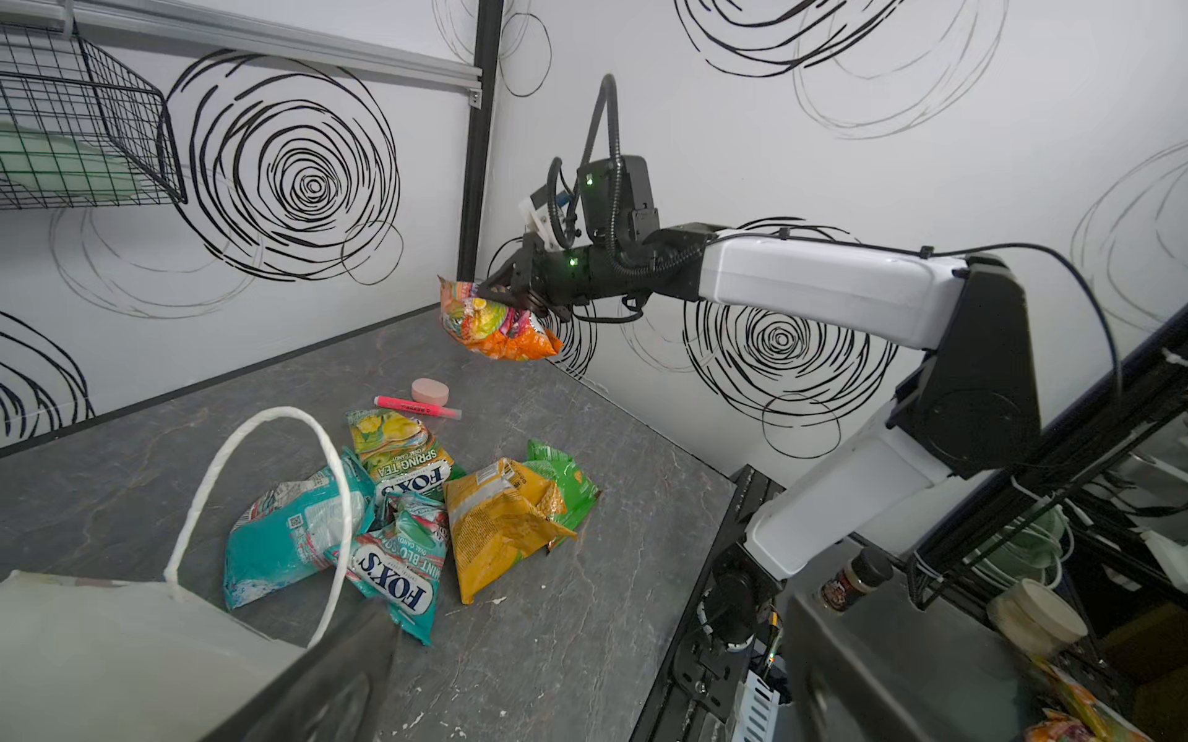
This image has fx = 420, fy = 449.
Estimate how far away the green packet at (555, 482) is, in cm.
56.6
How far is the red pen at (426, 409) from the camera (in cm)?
64.0
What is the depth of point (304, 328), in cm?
72.8
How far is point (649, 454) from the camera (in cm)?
73.2
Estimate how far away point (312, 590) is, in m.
0.444
